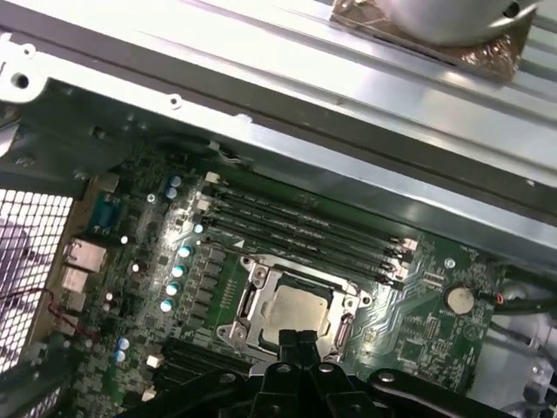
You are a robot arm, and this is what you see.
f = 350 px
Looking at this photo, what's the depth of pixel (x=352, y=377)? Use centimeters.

Depth: 11.3 centimeters.

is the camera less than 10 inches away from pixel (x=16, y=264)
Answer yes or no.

Yes.

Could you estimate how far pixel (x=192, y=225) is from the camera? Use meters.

It's 0.257 meters away.

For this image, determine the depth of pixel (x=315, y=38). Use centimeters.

Its depth is about 28.7 centimeters.

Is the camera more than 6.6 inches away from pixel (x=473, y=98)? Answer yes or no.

Yes.

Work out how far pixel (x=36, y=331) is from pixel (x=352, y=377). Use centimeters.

About 21.5 centimeters.

